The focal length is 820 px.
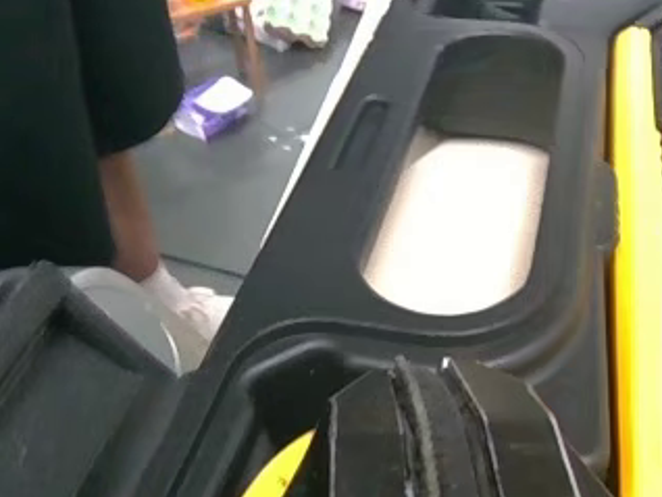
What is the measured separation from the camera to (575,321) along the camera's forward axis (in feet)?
0.370

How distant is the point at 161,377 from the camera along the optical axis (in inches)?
4.08

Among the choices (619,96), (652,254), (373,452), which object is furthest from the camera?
(619,96)

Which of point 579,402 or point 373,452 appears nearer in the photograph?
point 373,452

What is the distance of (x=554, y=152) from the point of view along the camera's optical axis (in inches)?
5.47

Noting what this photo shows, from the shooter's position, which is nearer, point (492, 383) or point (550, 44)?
point (492, 383)

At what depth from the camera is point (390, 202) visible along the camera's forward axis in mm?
136

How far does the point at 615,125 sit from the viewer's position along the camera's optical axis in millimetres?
155

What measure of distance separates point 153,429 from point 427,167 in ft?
0.307

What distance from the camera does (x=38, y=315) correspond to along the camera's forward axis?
93mm

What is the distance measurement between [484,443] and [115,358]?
0.159 feet

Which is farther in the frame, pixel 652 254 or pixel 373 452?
pixel 652 254

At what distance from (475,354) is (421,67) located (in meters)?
0.073

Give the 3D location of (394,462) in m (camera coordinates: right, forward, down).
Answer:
(0.006, 0.069, 0.019)

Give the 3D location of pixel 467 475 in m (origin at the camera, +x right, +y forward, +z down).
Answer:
(0.011, 0.067, 0.019)

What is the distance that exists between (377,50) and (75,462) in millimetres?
106

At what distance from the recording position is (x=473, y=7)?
21.7 cm

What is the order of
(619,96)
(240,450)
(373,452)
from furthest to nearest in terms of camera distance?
1. (619,96)
2. (240,450)
3. (373,452)

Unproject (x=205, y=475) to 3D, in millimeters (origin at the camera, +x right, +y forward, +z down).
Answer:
(-15, 96, 27)

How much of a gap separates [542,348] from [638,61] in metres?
0.086

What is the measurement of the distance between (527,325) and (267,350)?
36mm

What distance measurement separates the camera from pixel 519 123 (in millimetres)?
174

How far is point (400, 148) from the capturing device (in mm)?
144
